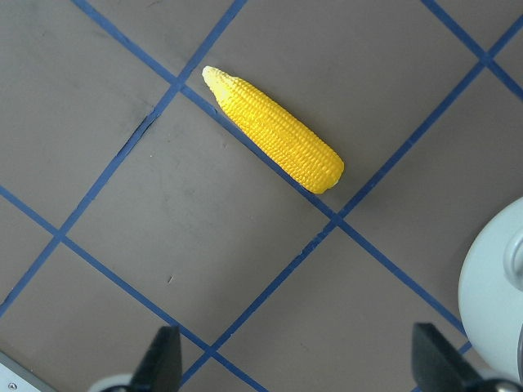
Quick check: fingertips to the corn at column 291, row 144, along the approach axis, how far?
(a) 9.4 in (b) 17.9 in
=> a
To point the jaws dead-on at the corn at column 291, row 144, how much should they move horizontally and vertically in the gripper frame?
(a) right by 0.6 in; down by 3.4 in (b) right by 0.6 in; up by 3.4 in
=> b
